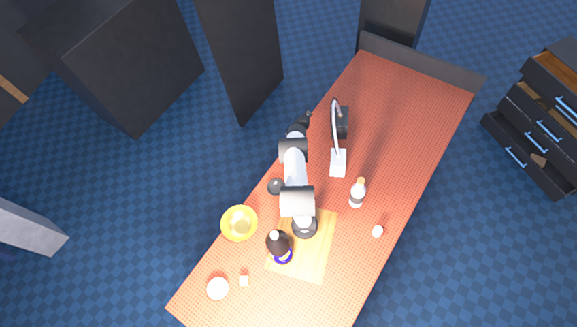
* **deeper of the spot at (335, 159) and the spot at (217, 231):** The spot at (217, 231)
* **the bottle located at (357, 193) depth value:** 1.40 meters
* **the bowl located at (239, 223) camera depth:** 1.54 meters
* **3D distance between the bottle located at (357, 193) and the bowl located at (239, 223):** 0.55 meters
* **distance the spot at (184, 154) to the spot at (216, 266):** 1.31 meters
